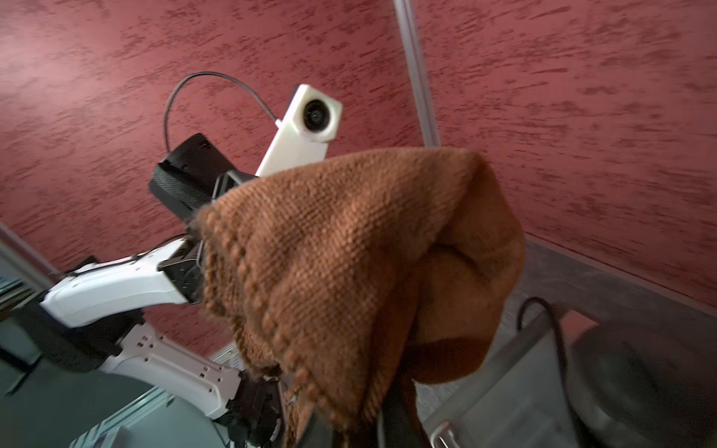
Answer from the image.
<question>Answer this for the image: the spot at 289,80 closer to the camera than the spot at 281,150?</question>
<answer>no</answer>
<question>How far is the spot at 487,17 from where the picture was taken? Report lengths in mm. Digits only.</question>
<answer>513</answer>
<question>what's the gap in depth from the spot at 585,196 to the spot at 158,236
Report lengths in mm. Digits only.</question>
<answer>91</answer>
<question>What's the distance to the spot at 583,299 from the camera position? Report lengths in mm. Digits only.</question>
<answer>503</answer>
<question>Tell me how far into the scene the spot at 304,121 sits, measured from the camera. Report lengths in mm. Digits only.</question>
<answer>184</answer>
